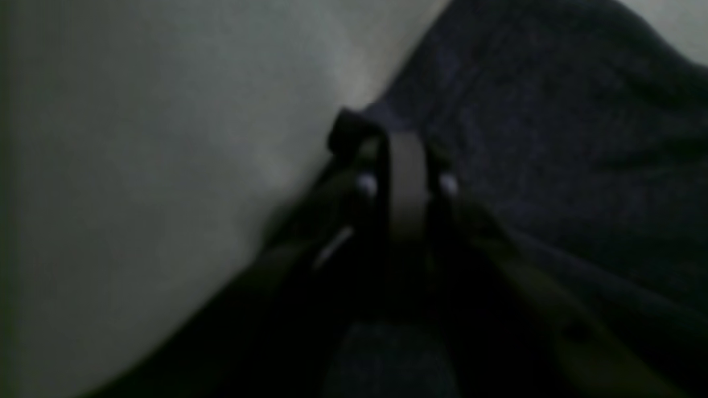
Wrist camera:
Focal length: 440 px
Estimate the true distance between point x=527, y=140 and the cloth at pixel x=635, y=178. Report lengths in cm. Roughly is fine. Number only.

5

What distance is the table at pixel x=112, y=98 from the camera at in cm? Roughly is fine. Number only.

16

